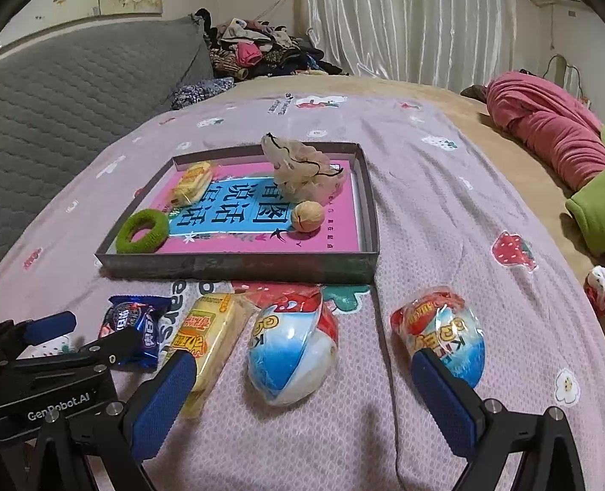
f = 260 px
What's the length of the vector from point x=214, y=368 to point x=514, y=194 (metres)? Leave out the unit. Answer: 0.457
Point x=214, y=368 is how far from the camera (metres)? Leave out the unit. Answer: 0.145
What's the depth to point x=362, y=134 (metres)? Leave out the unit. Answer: 0.436
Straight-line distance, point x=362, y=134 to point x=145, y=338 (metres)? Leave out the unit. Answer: 0.446
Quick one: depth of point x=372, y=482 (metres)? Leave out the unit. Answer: 0.097
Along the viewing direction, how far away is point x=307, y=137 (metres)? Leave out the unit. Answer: 0.438
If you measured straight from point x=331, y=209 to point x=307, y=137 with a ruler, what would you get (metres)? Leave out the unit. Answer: 0.216
